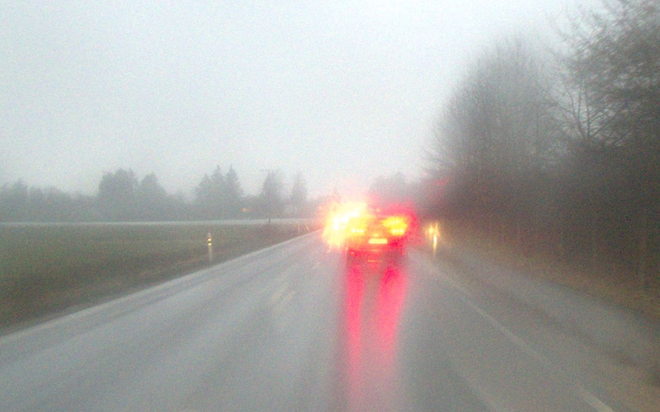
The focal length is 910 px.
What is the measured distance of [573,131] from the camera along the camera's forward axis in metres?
28.5

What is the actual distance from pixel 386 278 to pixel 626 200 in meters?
7.48

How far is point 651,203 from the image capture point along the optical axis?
2617cm

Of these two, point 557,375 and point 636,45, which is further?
point 636,45

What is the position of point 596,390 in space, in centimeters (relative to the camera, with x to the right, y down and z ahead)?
(236, 156, 790)

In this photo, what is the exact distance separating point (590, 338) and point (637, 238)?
15.9m

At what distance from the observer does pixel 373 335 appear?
24182mm

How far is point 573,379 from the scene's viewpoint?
28.5 feet

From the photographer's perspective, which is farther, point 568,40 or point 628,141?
point 568,40

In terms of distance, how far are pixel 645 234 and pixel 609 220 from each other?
14.8ft

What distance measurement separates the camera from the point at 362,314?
79.5ft

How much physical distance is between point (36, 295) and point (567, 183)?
24052 mm

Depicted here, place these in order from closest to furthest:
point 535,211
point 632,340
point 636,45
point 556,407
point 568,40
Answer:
1. point 556,407
2. point 632,340
3. point 636,45
4. point 568,40
5. point 535,211

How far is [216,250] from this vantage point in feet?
114

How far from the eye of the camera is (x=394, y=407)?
7.34m

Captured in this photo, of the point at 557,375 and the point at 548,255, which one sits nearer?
the point at 557,375

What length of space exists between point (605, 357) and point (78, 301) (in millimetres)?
11677

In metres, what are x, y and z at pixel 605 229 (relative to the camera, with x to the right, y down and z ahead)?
(9.38, 0.77, 30.44)

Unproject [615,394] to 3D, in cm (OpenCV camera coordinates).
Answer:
(256, 161, 798)

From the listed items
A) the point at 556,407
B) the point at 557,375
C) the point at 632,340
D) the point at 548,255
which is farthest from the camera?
the point at 548,255

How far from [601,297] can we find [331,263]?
24.0 ft

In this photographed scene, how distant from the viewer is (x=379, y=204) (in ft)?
79.9

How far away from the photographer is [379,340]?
24.0 m
